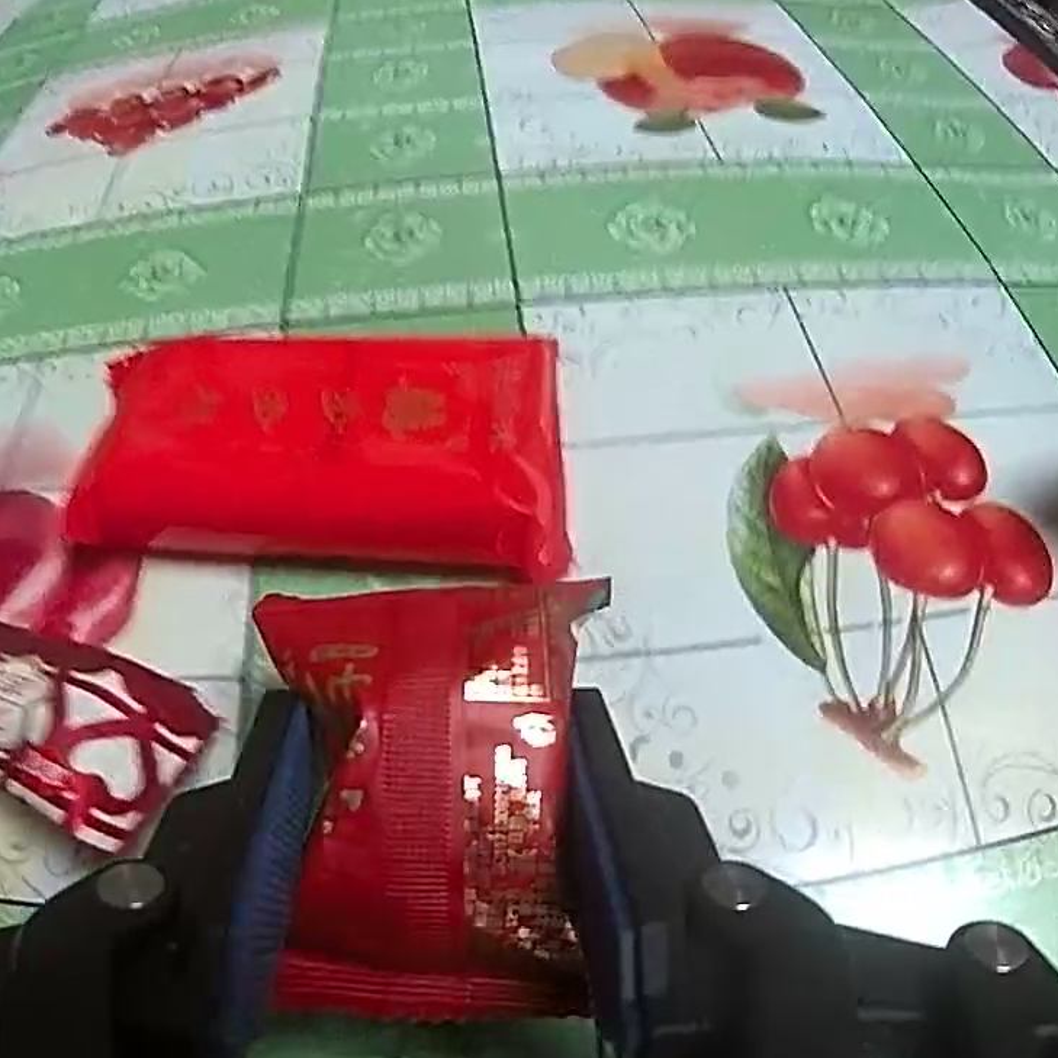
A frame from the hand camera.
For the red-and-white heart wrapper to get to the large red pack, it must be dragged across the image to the right.
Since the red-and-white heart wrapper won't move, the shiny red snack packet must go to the left in the image to meet it.
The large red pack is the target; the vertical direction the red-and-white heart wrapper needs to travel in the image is up.
